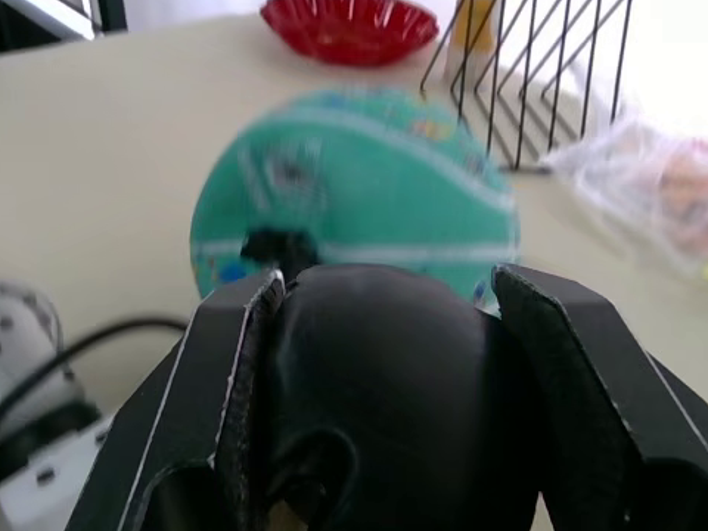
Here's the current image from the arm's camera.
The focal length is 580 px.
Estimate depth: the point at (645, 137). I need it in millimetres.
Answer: 582
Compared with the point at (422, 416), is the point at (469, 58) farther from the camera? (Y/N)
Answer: Y.
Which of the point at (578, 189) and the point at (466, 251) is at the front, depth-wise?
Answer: point at (466, 251)
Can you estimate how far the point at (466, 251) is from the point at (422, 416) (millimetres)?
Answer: 186
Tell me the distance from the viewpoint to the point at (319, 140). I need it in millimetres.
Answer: 248
